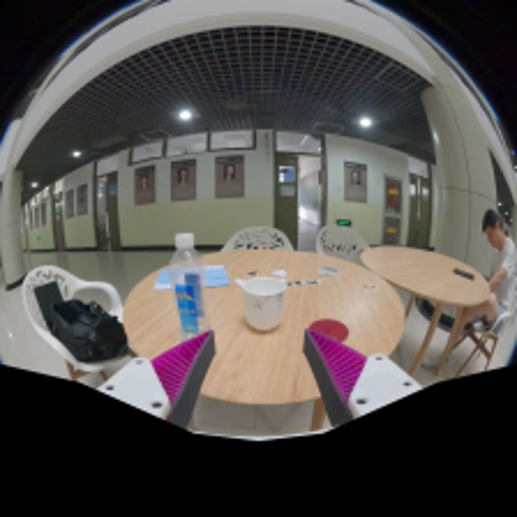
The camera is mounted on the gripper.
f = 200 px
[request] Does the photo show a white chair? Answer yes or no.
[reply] Yes
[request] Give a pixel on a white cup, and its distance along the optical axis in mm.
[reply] 264,301, 393 mm
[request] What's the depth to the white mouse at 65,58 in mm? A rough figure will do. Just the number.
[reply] Not found
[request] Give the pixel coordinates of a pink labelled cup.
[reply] No pink labelled cup visible
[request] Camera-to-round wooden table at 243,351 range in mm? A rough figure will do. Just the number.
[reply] 360
